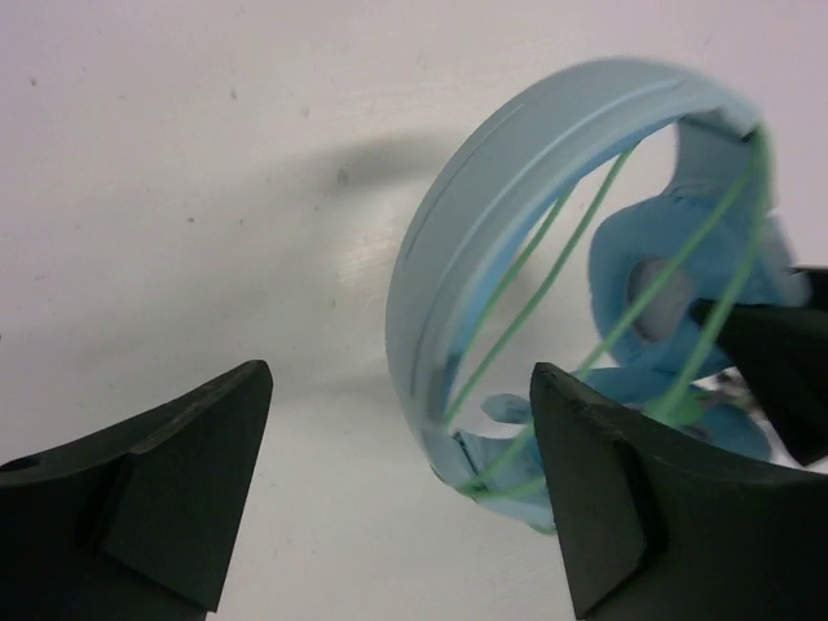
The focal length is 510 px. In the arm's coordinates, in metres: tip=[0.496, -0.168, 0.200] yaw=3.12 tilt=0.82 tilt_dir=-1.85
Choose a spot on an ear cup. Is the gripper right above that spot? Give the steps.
Ear cup: at (639, 238)
Going straight down, the gripper lands at: (327, 307)
Gap right in the image ≈ 0.127 m
Gap up in the image ≈ 0.040 m
Image right, in the arm's axes = (cos(yaw), sin(yaw)) = (cos(3.12), sin(3.12)) = (-1.000, 0.022)
Image up, in the arm's axes = (-sin(yaw), cos(yaw)) = (-0.022, -1.000)
Move = gap right * image right + gap up * image up = 0.127 * (-1.000, 0.022) + 0.040 * (-0.022, -1.000) = (-0.128, -0.037) m
New position = tip + move = (0.496, -0.168) + (-0.128, -0.037) = (0.368, -0.205) m
Distance to move = sqrt((-0.128)^2 + (-0.037)^2) = 0.133 m
Lined up (within 0.02 m)? 0.133 >= 0.02, so no
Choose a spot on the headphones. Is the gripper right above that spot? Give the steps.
Headphones: at (703, 239)
Going straight down, the gripper lands at: (327, 307)
Gap right in the image ≈ 0.138 m
Gap up in the image ≈ 0.039 m
Image right, in the arm's axes = (cos(yaw), sin(yaw)) = (cos(3.12), sin(3.12)) = (-1.000, 0.022)
Image up, in the arm's axes = (-sin(yaw), cos(yaw)) = (-0.022, -1.000)
Move = gap right * image right + gap up * image up = 0.138 * (-1.000, 0.022) + 0.039 * (-0.022, -1.000) = (-0.139, -0.036) m
New position = tip + move = (0.496, -0.168) + (-0.139, -0.036) = (0.357, -0.204) m
Distance to move = sqrt((-0.139)^2 + (-0.036)^2) = 0.144 m
Lined up (within 0.02 m)? 0.144 >= 0.02, so no
